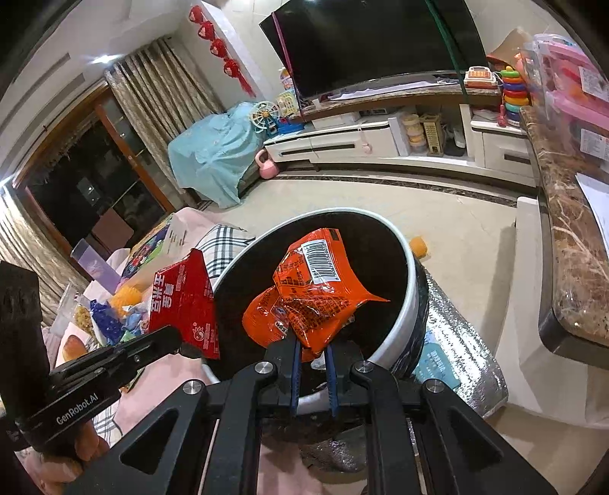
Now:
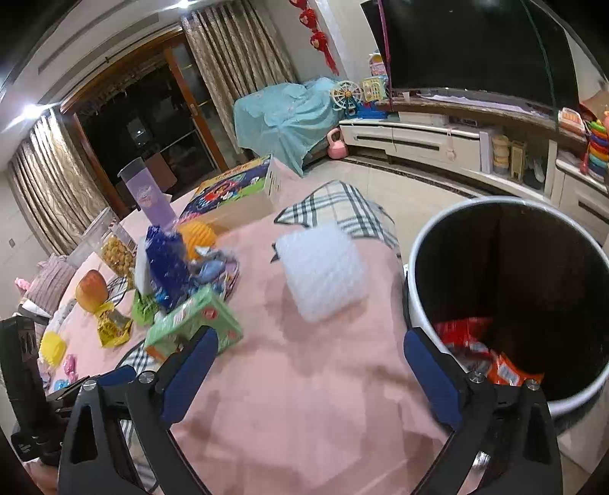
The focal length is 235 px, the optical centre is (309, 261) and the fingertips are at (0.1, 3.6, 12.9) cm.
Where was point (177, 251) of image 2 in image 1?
[109, 313]
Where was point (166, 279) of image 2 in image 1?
[109, 332]
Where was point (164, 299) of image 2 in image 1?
[111, 344]
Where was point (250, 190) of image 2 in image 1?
[155, 253]
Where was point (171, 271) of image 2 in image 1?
[110, 326]
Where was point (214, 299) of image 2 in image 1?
[127, 339]
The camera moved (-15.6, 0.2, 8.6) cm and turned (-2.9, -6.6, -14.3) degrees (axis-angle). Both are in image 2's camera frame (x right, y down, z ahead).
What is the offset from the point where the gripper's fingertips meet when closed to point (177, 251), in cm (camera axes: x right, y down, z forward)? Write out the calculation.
Same point in image 1: (109, 313)
Lens distortion: too large to triangulate
Depth by eye: about 20.7 cm
Right of the camera: about -13.1 cm
Down from the camera: about -1.0 cm
Offset = (right, down, depth) - fingertips = (-13.1, -1.0, 20.7) - (0.1, 3.6, 12.9) = (-13.2, -4.6, 7.8) cm
Is that point where the fingertips would close? no
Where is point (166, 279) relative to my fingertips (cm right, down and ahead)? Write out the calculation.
Same point in image 1: (109, 332)
Lens distortion: too large to triangulate
Depth by eye: about 21.3 cm
Right of the camera: about -15.0 cm
Down from the camera: about 1.9 cm
Offset = (right, down, depth) - fingertips = (-15.0, 1.9, 21.3) - (0.1, 3.6, 12.9) = (-15.1, -1.7, 8.4) cm
Is that point where the fingertips would close? no
